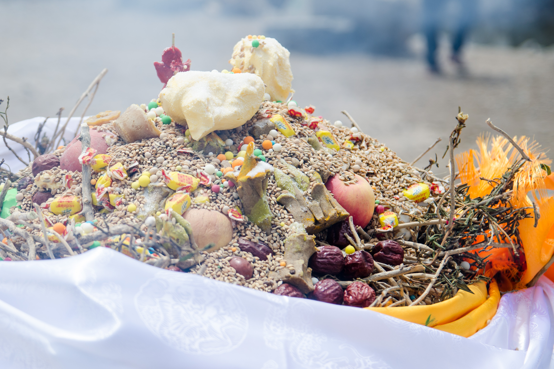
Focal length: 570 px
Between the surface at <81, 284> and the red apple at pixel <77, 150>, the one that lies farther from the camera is the red apple at pixel <77, 150>.
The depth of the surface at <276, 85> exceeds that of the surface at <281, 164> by 13.2 centimetres.
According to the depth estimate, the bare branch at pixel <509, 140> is 67.7 centimetres from the camera.
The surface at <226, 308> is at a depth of 57.8 centimetres.
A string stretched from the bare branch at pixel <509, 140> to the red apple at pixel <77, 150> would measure 55.2 centimetres.
